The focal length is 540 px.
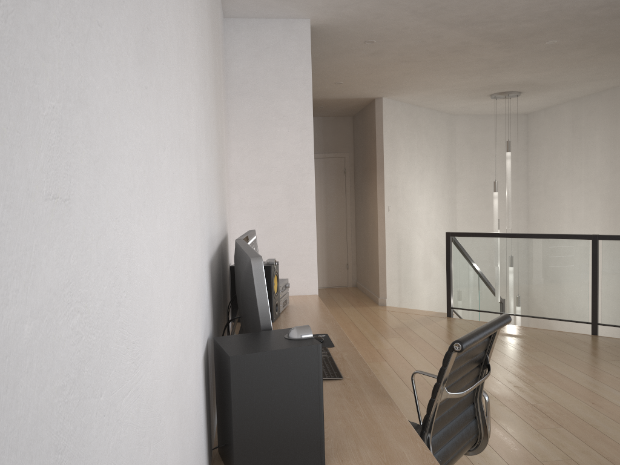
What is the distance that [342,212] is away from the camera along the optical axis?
27.9 feet

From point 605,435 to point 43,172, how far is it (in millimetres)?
3627

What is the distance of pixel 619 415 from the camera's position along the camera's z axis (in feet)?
11.3

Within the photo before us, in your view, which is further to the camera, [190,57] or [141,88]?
[190,57]

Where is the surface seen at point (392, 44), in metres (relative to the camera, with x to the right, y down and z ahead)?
(0.69, -1.56, 4.47)

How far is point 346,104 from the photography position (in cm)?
731

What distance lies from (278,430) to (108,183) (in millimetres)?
1020

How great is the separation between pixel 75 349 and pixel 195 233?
2.87ft

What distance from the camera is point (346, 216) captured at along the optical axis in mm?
8523

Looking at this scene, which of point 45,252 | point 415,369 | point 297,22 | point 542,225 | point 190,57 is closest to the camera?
point 45,252

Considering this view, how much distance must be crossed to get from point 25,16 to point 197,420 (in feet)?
3.26

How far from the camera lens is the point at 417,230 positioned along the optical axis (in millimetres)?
7672

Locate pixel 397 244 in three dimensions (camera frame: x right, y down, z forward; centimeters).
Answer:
(118, 17, 723)

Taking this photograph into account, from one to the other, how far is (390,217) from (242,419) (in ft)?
19.4

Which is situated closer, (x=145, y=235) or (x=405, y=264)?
(x=145, y=235)

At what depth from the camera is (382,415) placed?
1721mm

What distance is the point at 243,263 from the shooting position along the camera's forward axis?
5.71ft

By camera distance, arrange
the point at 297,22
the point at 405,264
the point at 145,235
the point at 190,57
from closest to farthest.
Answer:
the point at 145,235 < the point at 190,57 < the point at 297,22 < the point at 405,264

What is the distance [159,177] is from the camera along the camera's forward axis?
77 centimetres

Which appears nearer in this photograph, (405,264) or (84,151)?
(84,151)

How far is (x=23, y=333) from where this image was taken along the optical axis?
0.97ft

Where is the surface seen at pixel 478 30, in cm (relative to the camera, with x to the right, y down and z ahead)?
(130, -156, 415)

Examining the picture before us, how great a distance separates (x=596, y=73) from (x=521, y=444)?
14.6 feet
